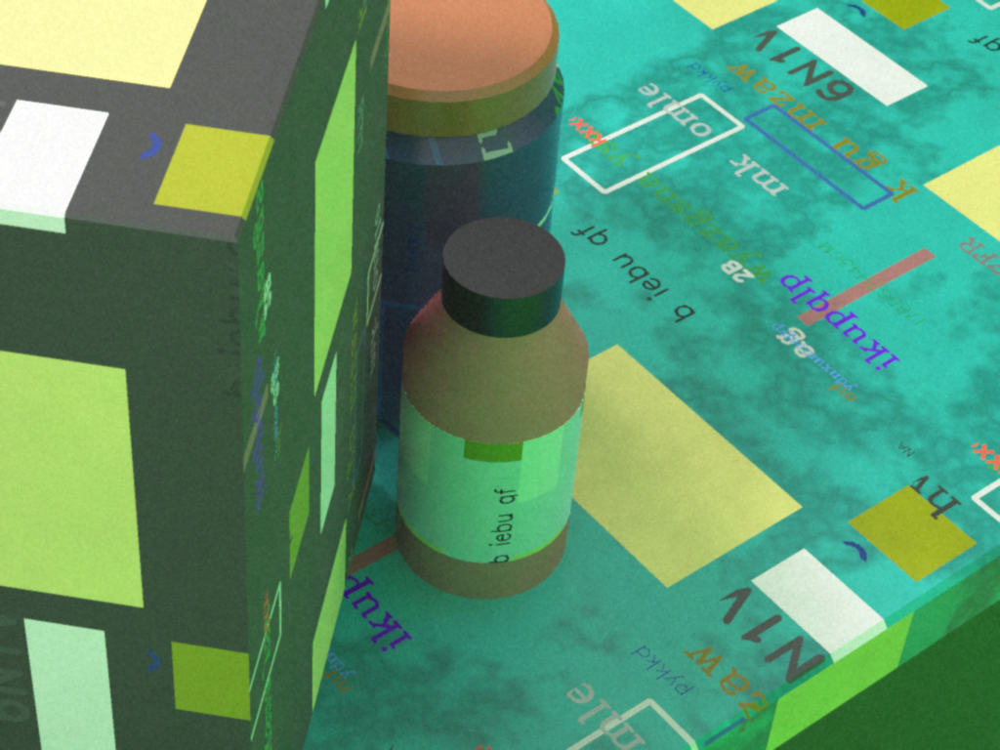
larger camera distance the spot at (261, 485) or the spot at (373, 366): The spot at (373, 366).
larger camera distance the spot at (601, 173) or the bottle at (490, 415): The spot at (601, 173).
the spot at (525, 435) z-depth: 56.1 cm.
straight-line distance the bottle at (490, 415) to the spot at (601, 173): 19.9 cm.
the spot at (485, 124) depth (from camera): 57.2 cm.
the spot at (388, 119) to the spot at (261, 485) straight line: 15.9 cm.
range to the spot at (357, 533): 61.3 cm.
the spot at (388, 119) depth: 56.9 cm.
